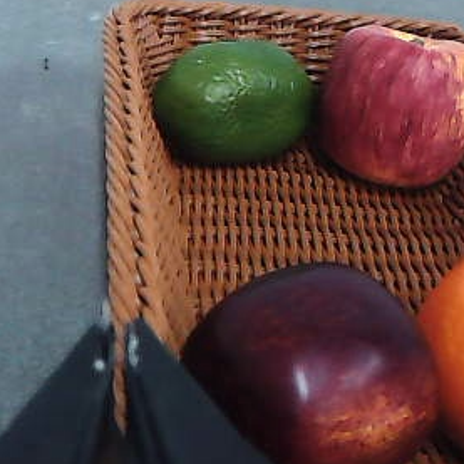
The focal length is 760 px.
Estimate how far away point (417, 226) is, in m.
0.343
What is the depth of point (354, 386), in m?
0.191
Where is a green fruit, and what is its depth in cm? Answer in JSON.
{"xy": [232, 103], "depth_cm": 33.7}
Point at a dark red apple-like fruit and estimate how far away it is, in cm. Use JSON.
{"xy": [310, 355], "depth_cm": 19.3}
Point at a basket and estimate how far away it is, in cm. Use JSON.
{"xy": [195, 230], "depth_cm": 32.3}
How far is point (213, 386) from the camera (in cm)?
20.4
